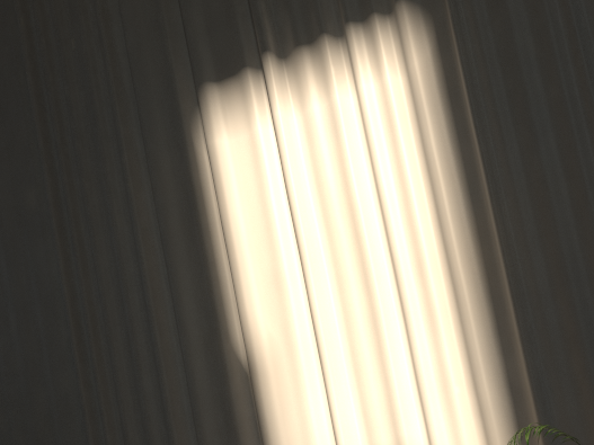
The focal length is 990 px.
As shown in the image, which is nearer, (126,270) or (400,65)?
(400,65)

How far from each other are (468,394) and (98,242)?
3.26m

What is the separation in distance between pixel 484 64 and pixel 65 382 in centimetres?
402

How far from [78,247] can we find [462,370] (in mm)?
3332

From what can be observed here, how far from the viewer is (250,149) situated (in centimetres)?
754

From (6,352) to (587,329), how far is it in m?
4.77

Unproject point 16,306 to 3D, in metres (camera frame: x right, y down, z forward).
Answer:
(-2.37, 0.70, 8.29)

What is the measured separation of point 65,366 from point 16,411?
64 centimetres

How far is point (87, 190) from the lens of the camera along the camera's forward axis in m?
8.13

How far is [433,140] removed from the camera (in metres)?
6.88

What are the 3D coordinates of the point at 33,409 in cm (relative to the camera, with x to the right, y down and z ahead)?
(-220, 154, 806)

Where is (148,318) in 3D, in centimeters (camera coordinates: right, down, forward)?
(-116, 73, 768)

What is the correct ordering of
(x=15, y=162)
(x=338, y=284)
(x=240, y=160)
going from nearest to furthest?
(x=338, y=284) < (x=240, y=160) < (x=15, y=162)

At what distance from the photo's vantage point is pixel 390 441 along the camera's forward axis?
21.9 feet

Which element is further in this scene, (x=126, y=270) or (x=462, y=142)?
(x=126, y=270)

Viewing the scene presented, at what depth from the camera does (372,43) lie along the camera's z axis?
23.7 feet

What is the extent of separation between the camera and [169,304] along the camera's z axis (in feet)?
25.3

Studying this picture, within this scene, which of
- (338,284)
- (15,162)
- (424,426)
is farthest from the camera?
(15,162)

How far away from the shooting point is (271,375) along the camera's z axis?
7155 millimetres

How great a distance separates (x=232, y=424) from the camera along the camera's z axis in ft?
23.6

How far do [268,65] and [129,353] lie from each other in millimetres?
2415

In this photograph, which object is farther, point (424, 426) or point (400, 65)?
point (400, 65)

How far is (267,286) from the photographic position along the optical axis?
7.30m
